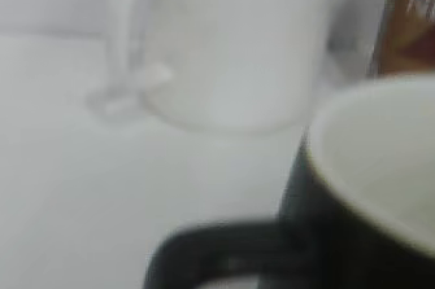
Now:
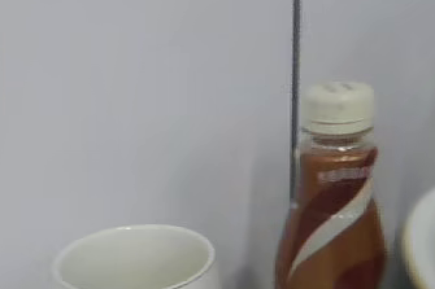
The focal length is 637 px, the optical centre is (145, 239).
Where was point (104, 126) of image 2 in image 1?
out of view
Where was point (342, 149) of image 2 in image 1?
out of view
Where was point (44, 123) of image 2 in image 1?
out of view
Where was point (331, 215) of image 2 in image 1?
out of view
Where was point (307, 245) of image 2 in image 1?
out of view
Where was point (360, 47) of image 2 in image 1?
out of view
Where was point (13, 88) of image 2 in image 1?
out of view
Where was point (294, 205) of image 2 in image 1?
out of view
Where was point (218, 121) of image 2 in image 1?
out of view
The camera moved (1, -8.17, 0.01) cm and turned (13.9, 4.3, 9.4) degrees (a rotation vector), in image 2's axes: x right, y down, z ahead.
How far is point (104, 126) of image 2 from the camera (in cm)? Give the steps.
Same point in image 1: out of view, so can't triangulate
Depth by eye ≈ 37.7 cm
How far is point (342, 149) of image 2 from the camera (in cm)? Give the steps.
Same point in image 1: out of view, so can't triangulate
Depth by eye ≈ 29.6 cm
